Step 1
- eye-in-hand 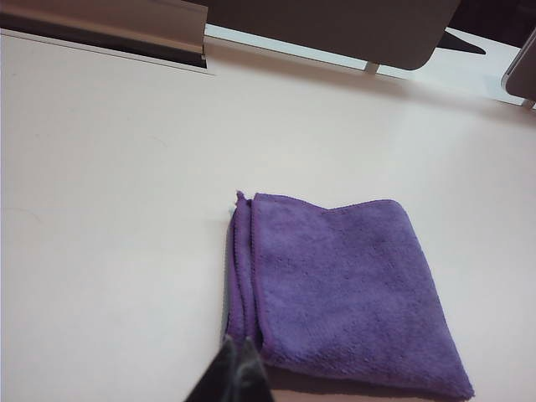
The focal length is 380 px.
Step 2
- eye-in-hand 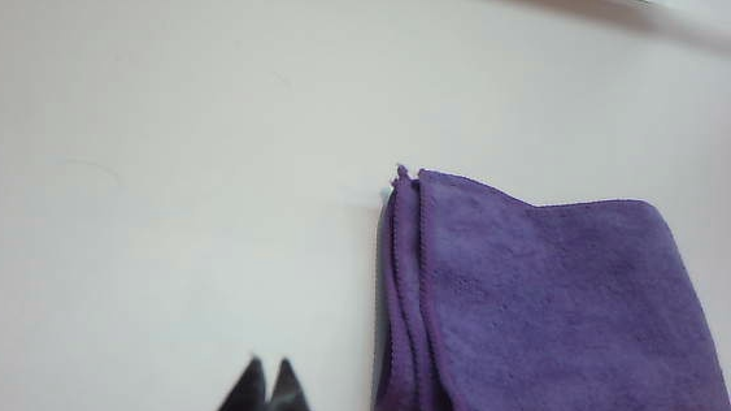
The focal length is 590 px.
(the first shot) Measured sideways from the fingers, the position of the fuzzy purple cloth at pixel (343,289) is 0.052 metres to the right.
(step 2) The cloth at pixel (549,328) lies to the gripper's right.
